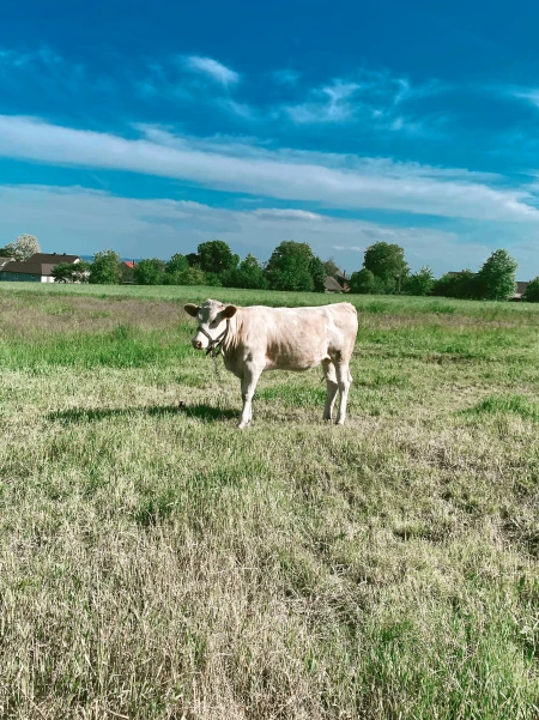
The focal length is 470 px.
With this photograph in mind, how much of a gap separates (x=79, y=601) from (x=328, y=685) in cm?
145

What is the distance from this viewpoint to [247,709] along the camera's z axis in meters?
2.16

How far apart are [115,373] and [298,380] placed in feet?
14.2

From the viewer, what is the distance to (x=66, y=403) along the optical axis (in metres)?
8.11

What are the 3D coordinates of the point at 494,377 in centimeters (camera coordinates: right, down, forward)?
(582, 46, 1237)

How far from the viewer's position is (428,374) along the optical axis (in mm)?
12647

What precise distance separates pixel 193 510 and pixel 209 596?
4.31ft

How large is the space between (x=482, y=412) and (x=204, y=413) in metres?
4.79

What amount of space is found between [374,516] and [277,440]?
2.17 meters

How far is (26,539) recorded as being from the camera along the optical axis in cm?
367

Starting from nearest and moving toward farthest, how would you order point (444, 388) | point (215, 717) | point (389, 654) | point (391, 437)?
point (215, 717), point (389, 654), point (391, 437), point (444, 388)

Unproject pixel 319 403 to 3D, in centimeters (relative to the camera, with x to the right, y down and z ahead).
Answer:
(94, 82, 901)

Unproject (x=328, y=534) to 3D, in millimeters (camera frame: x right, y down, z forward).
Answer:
(490, 1450, 3980)

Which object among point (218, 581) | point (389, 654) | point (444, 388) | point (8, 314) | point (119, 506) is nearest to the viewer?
point (389, 654)

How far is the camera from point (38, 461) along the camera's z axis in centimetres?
528

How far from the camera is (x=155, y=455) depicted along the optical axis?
559cm

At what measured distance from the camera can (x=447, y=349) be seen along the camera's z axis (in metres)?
16.7

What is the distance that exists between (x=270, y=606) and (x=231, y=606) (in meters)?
0.25

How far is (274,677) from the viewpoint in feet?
7.51

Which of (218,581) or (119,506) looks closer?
(218,581)

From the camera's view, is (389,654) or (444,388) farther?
(444,388)

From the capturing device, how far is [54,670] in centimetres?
226

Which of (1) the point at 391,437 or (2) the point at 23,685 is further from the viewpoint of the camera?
(1) the point at 391,437
